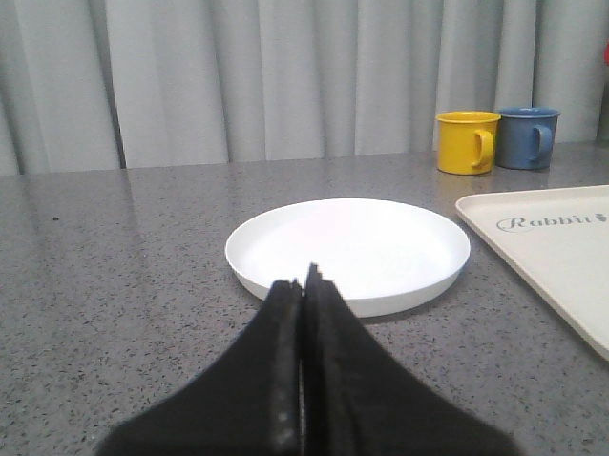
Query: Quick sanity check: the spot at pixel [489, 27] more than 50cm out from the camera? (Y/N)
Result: Y
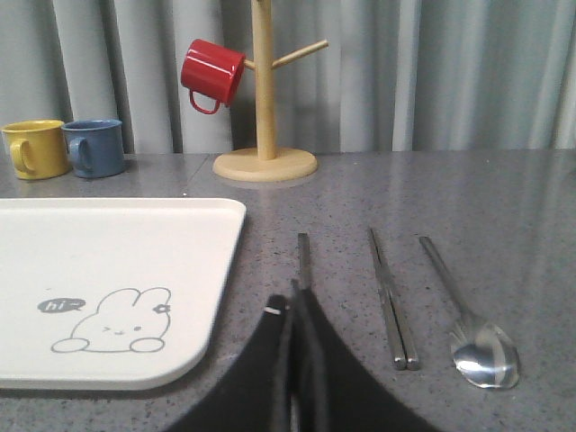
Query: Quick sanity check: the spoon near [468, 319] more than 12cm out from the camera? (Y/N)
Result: Y
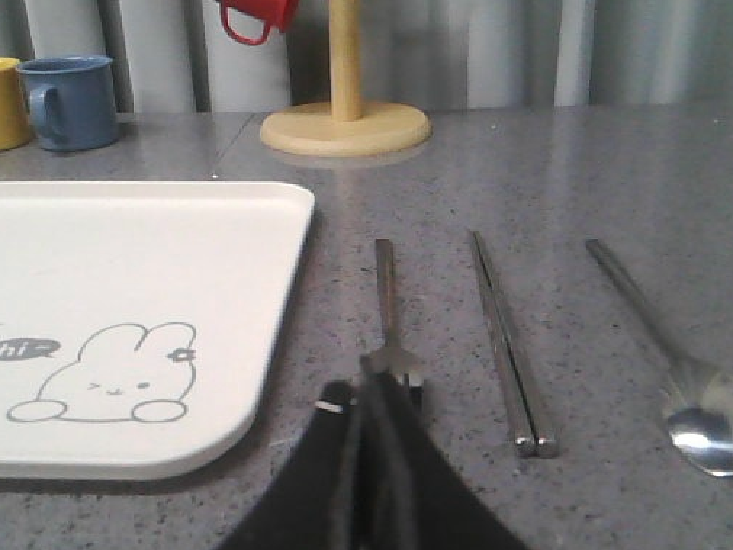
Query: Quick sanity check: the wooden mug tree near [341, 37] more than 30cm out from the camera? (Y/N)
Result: Y
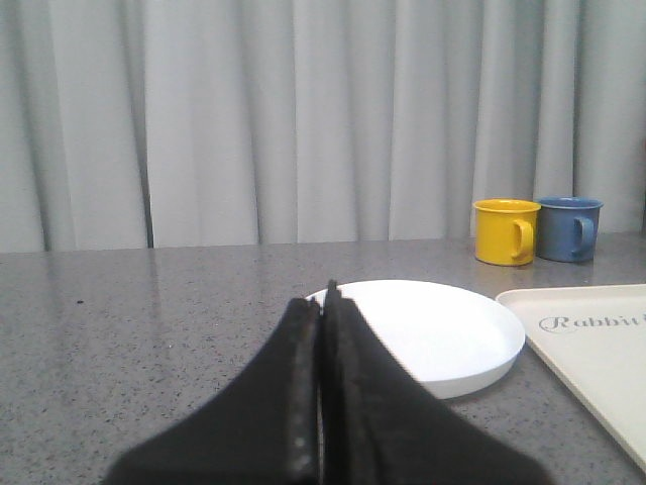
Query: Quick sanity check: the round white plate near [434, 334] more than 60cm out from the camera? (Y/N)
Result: N
